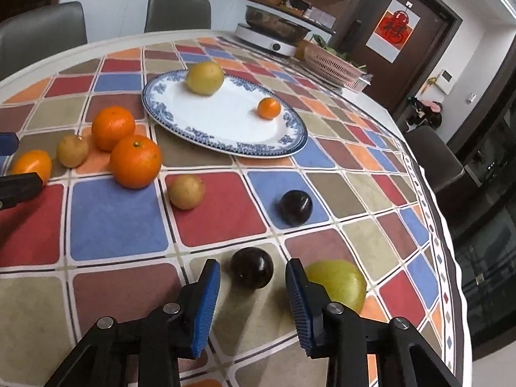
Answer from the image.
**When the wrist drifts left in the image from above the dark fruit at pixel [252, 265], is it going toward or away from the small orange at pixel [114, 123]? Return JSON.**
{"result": "toward"}

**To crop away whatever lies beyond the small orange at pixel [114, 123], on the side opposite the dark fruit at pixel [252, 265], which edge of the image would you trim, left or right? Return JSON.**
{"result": "left"}

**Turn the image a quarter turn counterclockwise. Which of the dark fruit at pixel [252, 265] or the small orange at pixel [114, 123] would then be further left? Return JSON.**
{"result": "the small orange"}

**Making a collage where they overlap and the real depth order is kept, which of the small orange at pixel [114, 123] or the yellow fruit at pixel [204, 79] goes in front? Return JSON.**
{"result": "the small orange"}

